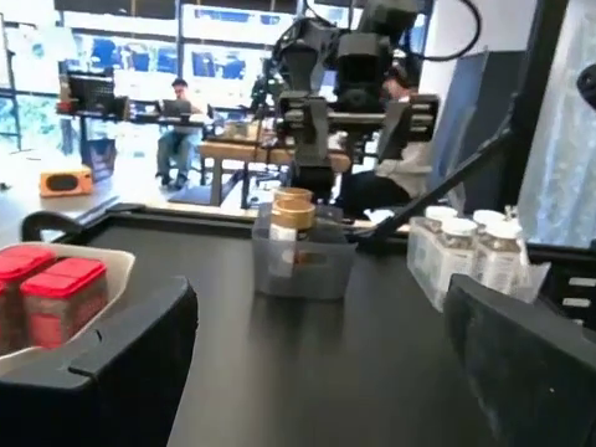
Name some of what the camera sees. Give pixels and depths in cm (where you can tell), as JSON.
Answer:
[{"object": "smaller clear bin", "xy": [304, 268]}, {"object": "seated person", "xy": [181, 144], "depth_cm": 345.6}]

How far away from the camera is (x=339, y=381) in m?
0.40

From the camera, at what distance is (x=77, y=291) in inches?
13.22

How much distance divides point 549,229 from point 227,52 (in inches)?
117.61

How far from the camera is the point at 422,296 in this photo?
615 millimetres

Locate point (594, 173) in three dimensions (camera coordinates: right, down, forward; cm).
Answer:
(169.9, -28.8, 235.7)

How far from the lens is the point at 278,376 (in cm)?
39.7

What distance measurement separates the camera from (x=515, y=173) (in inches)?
28.24

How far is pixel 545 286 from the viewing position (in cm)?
75.4

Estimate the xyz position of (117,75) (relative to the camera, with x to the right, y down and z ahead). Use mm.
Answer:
(-1668, -1367, 3639)

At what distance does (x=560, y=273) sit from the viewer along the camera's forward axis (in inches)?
29.56

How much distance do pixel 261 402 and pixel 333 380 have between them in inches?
3.18

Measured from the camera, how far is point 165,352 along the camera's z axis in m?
0.08

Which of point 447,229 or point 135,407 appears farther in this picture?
point 447,229

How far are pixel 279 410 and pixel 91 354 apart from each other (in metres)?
0.33

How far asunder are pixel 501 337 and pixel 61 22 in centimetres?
441.9

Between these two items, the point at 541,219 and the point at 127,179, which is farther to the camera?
the point at 127,179
